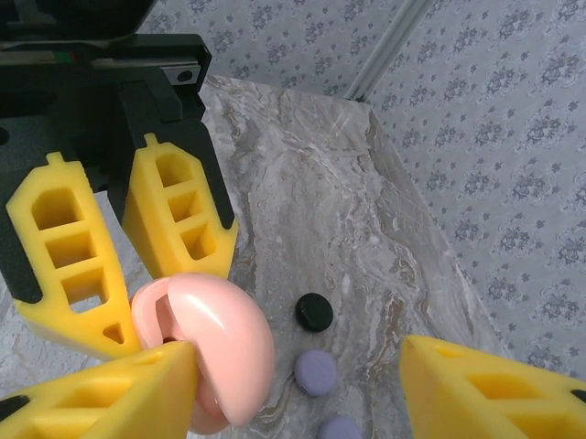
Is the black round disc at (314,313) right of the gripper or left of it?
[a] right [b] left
a
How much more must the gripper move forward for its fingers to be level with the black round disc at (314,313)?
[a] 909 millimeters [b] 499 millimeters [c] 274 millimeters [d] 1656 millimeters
c
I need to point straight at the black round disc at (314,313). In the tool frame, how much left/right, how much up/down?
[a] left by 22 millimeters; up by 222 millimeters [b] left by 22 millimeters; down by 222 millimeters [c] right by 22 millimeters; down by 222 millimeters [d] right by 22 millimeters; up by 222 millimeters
c
